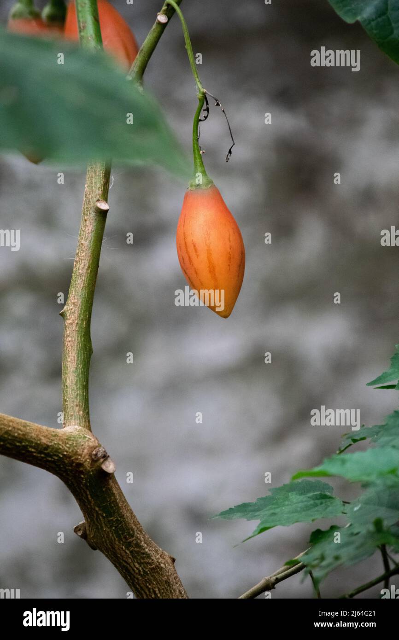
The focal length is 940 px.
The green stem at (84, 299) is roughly 1.2cm across.
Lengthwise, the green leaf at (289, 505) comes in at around 5.8cm.
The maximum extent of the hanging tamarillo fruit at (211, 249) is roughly 6.6cm.
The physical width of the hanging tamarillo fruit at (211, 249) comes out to 3.3cm.
